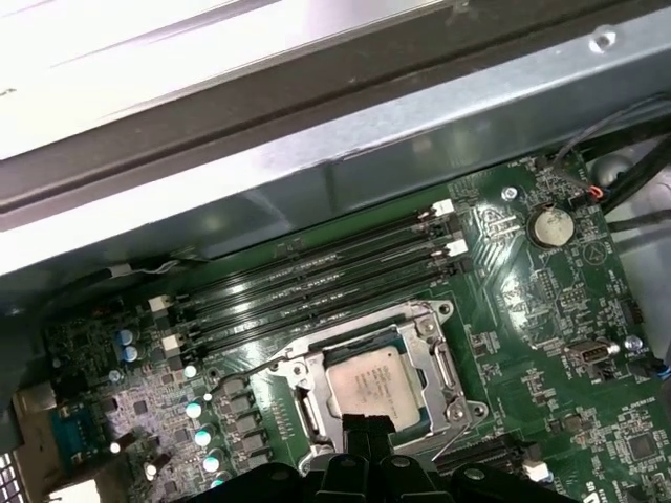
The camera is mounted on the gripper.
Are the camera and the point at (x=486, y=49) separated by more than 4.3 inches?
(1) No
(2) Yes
1
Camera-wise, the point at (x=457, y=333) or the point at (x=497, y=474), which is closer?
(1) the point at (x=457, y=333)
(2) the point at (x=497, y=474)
2
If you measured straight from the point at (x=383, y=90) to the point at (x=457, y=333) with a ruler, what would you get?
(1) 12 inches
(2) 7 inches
2
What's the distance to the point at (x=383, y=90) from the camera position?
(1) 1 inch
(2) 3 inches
2
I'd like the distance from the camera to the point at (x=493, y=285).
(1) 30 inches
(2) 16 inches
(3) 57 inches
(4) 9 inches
4
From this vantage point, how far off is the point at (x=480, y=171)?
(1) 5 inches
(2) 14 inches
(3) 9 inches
3
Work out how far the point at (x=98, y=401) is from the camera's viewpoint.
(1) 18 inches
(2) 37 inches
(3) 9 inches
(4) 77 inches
3
